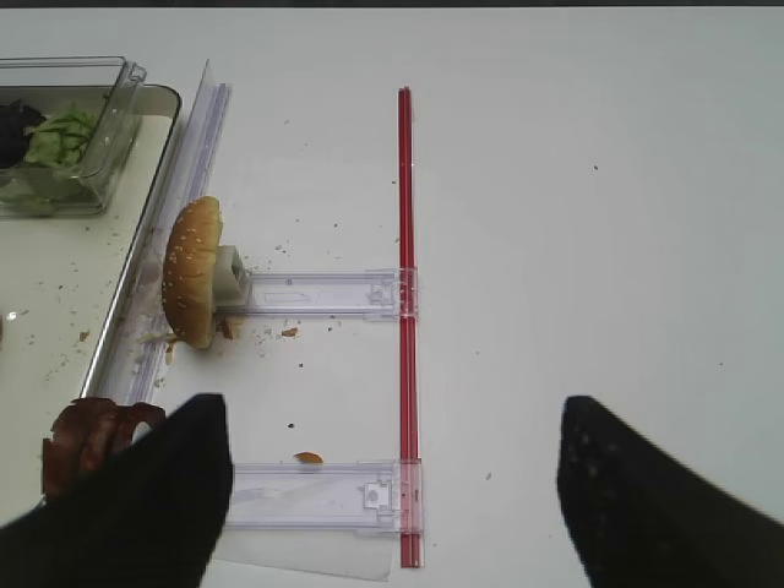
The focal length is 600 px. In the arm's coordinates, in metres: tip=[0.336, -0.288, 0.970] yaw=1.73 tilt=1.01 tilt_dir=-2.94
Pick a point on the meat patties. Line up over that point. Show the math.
Meat patties: pixel (92, 440)
Where the gripper would land: below the picture
Gap right in the picture ≈ -0.152 m
Gap up in the picture ≈ 0.062 m
Picture right, in the arm's axes = (cos(yaw), sin(yaw)) = (cos(1.73), sin(1.73)) = (-0.159, 0.987)
Picture up, in the arm's axes = (-sin(yaw), cos(yaw)) = (-0.987, -0.159)
Move = gap right × picture right + gap up × picture up = -0.152 × (-0.159, 0.987) + 0.062 × (-0.987, -0.159) = (-0.037, -0.160) m
New position = tip + move = (0.336, -0.288) + (-0.037, -0.160) = (0.299, -0.448) m
Length of the move = √((-0.037)² + (-0.160)²) = 0.164 m
Already lined up (within 0.02 m)? 0.164 ≥ 0.02, so no
